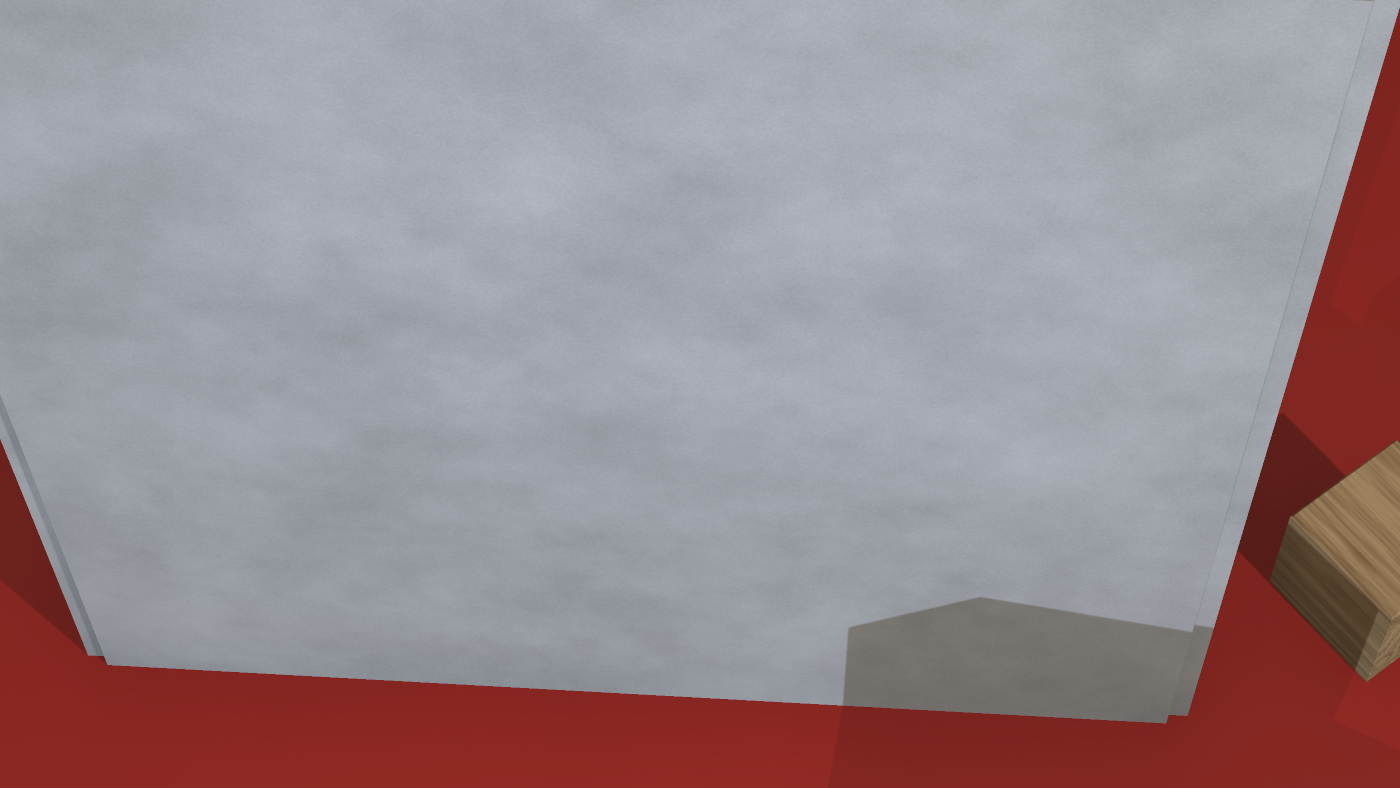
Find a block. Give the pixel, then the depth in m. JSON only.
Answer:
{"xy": [1349, 564], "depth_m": 1.125}

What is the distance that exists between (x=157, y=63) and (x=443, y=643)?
1.146 ft

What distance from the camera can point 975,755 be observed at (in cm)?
114.6

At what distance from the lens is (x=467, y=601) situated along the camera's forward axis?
1102 millimetres

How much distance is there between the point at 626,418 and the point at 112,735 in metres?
0.28

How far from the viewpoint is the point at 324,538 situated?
1067 mm

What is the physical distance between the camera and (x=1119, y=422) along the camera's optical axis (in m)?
0.97

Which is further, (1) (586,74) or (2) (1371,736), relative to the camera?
(2) (1371,736)

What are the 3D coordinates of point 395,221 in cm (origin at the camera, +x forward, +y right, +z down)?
(89.5, -8.6, -4.9)

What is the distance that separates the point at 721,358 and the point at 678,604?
16.8cm

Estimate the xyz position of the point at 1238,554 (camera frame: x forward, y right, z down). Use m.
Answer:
(1.186, 0.202, 0.060)

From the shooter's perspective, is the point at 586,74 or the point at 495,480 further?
the point at 495,480

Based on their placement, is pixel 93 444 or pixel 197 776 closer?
pixel 93 444

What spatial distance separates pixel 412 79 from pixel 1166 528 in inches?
12.63

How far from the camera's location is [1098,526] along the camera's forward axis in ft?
3.36

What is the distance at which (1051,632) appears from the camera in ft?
3.59

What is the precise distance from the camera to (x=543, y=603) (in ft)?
3.61

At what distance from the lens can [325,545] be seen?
3.517 ft
